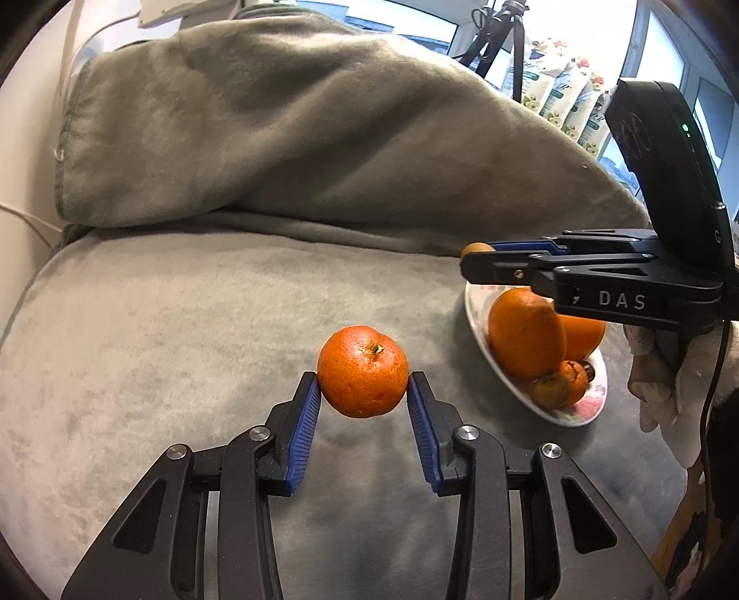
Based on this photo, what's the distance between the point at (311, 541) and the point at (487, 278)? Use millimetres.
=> Close to 169 millimeters.
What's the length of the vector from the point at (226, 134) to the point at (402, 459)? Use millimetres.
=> About 261 millimeters apart.
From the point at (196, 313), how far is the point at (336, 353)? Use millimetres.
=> Looks like 126 millimeters.
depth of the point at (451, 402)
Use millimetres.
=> It's roughly 181 millimeters from the lens.
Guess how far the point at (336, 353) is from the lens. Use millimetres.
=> Around 110 millimeters.
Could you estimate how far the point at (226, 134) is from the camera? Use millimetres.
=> Looks like 175 millimeters.
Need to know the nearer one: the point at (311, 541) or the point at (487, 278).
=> Looks like the point at (311, 541).
